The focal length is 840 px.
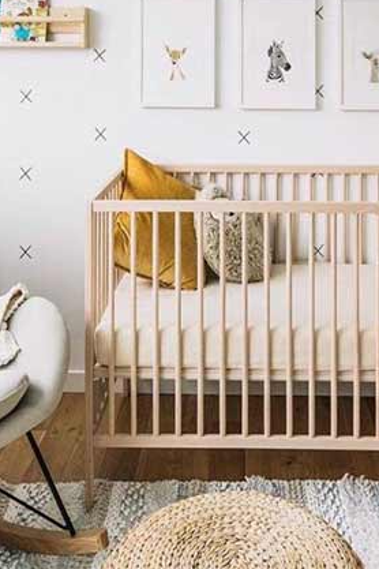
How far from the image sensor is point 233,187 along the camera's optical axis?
315cm

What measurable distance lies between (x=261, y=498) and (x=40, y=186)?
186cm

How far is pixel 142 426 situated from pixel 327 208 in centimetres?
108

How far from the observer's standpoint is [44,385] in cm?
211

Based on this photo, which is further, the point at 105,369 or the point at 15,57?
the point at 15,57

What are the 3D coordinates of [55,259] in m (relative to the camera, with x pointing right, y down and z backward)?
(-0.51, -0.10, -3.29)

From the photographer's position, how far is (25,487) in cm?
259

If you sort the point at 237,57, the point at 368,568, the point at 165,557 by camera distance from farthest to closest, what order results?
the point at 237,57 → the point at 368,568 → the point at 165,557

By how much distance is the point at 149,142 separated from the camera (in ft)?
10.4

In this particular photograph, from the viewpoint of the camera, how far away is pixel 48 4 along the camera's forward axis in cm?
309

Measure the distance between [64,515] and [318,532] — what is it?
2.67 ft

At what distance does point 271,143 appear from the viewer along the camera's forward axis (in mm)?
3147

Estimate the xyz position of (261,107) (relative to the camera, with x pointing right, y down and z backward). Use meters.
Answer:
(0.27, -0.67, -3.11)

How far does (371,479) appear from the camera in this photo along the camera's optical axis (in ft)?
8.54

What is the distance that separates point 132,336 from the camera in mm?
2453

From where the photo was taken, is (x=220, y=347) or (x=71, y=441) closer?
(x=220, y=347)

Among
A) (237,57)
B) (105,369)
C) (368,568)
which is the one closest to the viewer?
(368,568)

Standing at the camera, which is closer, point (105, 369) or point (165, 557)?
point (165, 557)

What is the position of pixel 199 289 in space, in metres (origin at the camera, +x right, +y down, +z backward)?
(0.03, 0.01, -2.35)

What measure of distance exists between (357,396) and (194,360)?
0.48 metres

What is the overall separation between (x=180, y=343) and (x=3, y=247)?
45.1 inches

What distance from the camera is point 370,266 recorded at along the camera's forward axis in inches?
120

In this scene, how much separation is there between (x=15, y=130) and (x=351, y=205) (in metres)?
1.46
